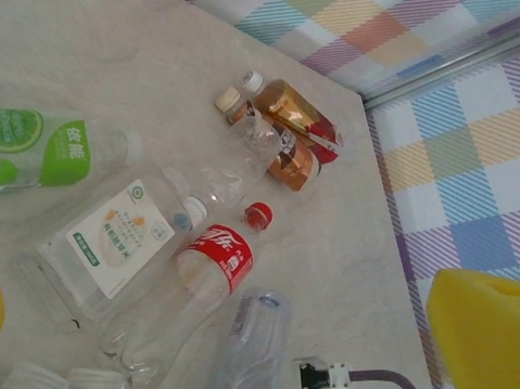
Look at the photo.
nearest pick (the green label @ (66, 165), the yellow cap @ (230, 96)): green label
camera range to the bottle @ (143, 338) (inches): 14.4
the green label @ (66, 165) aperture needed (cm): 3.5
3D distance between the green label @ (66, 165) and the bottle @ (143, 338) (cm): 16.6
